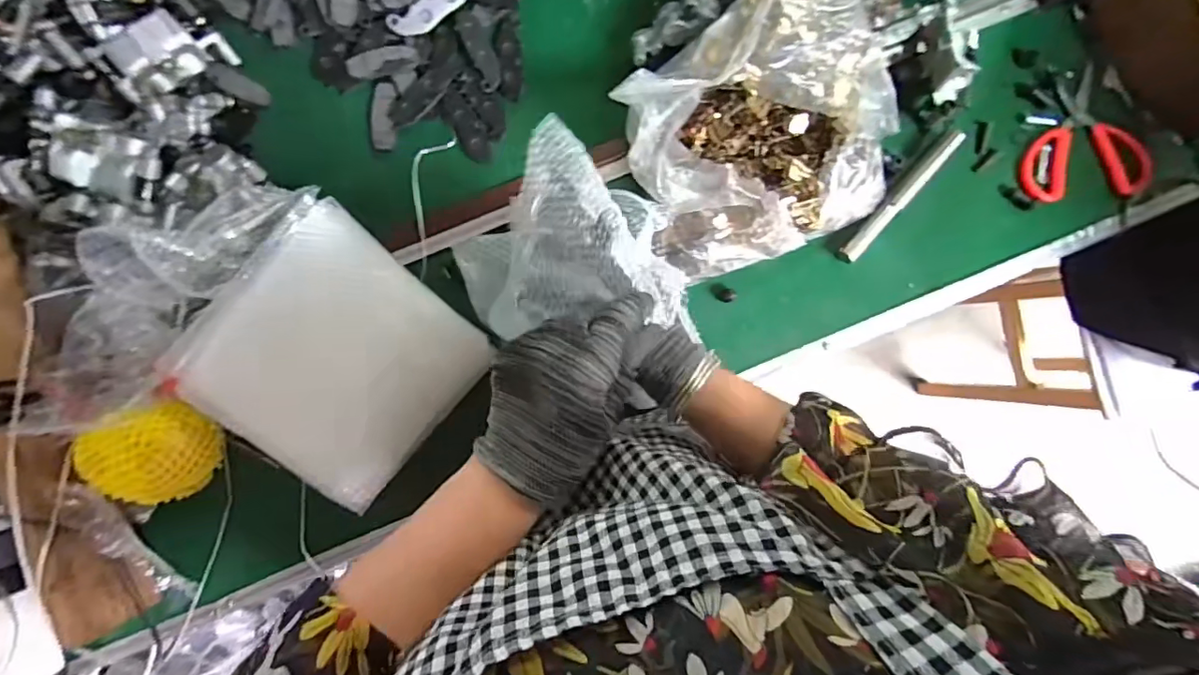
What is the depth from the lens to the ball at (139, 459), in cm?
50.7
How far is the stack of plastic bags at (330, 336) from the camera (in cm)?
50.7
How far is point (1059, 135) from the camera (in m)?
0.58
